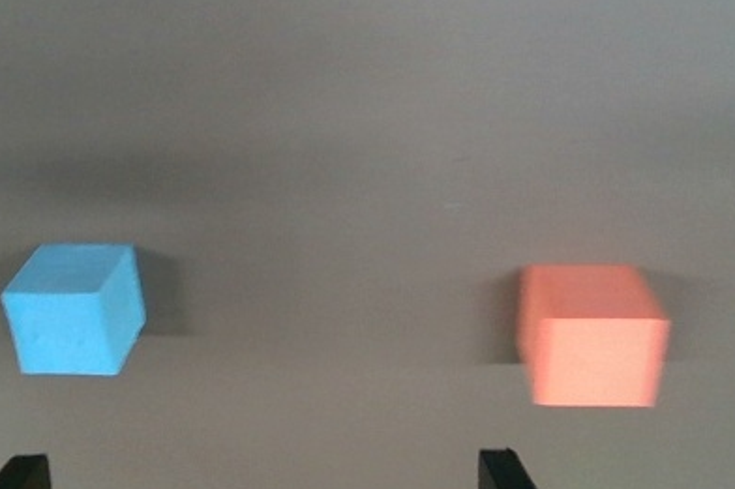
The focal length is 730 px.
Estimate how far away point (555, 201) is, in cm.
42.4
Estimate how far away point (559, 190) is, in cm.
42.1
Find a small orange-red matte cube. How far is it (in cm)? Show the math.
Position in the image: (591, 319)
Opposite edges: (518, 335), (666, 335)
Size in the image = 666 - 518 = 148 px
True size ~ 8.5 cm
Depth = focal length * true size / size in the image = 730 * 8.5 / 148 = 41.9 cm
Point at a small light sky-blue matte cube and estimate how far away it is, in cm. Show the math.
Position in the image: (74, 300)
Opposite edges: (4, 309), (143, 309)
Size in the image = 143 - 4 = 139 px
True size ~ 8.7 cm
Depth = focal length * true size / size in the image = 730 * 8.7 / 139 = 45.7 cm
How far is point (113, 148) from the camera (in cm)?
44.0
